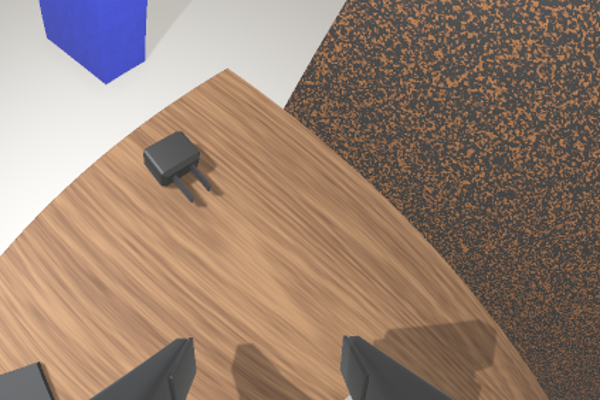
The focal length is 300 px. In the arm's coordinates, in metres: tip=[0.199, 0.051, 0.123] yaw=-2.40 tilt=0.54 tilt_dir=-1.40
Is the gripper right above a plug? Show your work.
Plug: pixel (175, 162)
Going straight down, the gripper lands at: (241, 350)
Gap right in the image ≈ -0.043 m
Gap up in the image ≈ 0.101 m
Image right, in the arm's axes = (cos(yaw), sin(yaw)) = (cos(-2.40), sin(-2.40)) = (-0.737, -0.675)
Image up, in the arm's axes = (-sin(yaw), cos(yaw)) = (0.675, -0.737)
Move = gap right × image right + gap up × image up = -0.043 × (-0.737, -0.675) + 0.101 × (0.675, -0.737) = (0.100, -0.045) m
Goal = tip + move = (0.199, 0.051) + (0.100, -0.045) = (0.299, 0.006) m
Distance to move = √(0.100² + (-0.045)²) = 0.110 m
Lined up (within 0.02 m)? 0.110 ≥ 0.02, so no
